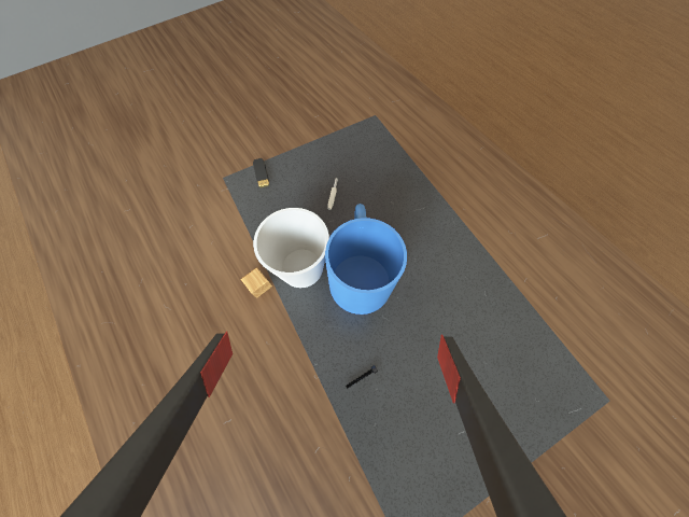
**For this image, is the camera closer to the plug located at column 333, row 195 or not, when compared with the bolt located at column 362, row 377?**
No.

**Please tell me the depth of the mug located at column 364, row 263 as seen from the camera. In centimetres, please.**
35.3 cm.

**Camera distance of pixel column 436, row 368? In centimetres, please.**
31.0 cm.

**Compare the depth of pixel column 338, row 187 and the cube located at column 256, row 282. Which is farther?**
Pixel column 338, row 187.

**Is the camera more than 50 cm away from pixel column 387, row 450?**
No.

**Please tell me the depth of the cup located at column 292, row 246 as seen from the camera. In centimetres, please.**
34.9 cm.

**distance from camera to pixel column 562, row 400? In centimetres, please.**
29.8 cm.

**How far is the cube located at column 256, row 282 from the bolt located at column 362, row 377? In centimetres, please.**
15.8 cm.

